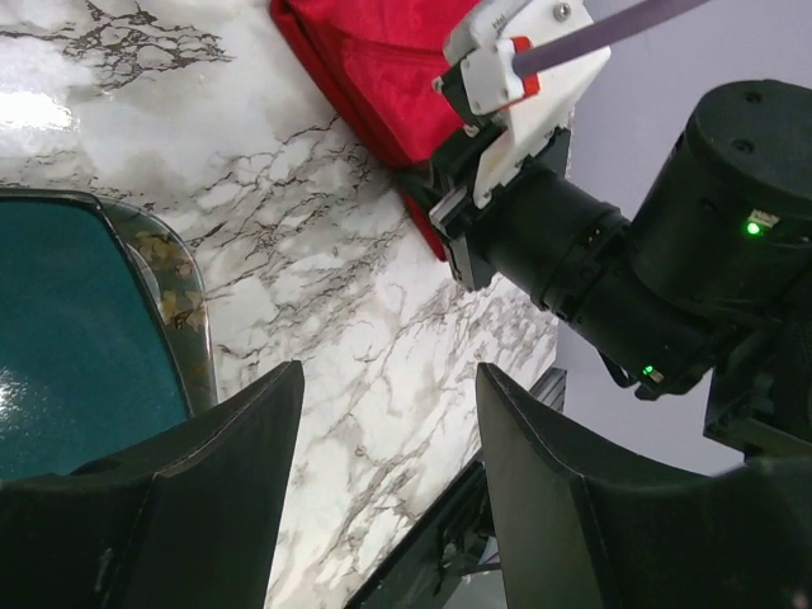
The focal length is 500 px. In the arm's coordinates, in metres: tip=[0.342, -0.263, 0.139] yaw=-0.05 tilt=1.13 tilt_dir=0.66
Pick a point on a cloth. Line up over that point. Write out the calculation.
Cloth: at (371, 53)
Spot straight below the gripper: (165, 321)
Offset right in the image: about 0.139 m
Offset up in the image: about 0.129 m
Image right, in the arm's axes = (cos(yaw), sin(yaw)) = (cos(-0.05), sin(-0.05)) = (0.999, -0.050)
Image up, in the arm's axes = (-sin(yaw), cos(yaw)) = (0.050, 0.999)
Move = offset right * image right + offset up * image up = 0.139 * (0.999, -0.050) + 0.129 * (0.050, 0.999) = (0.145, 0.122) m
Goal = tip + move = (0.342, -0.263) + (0.145, 0.122) = (0.487, -0.141) m
Length of the move = sqrt(0.145^2 + 0.122^2) = 0.189 m
Lined up to begin with (within 0.02 m)? 0.189 >= 0.02, so no
